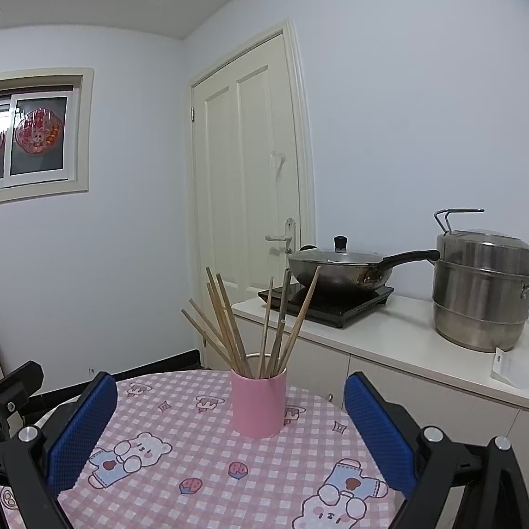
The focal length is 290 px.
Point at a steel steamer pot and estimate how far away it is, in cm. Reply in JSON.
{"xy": [471, 277], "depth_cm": 41.8}
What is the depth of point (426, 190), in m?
0.712
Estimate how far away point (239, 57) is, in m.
1.189
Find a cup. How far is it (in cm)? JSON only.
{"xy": [258, 400], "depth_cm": 36.9}
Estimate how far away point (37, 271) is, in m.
1.343
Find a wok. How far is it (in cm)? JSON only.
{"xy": [347, 273], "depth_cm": 65.6}
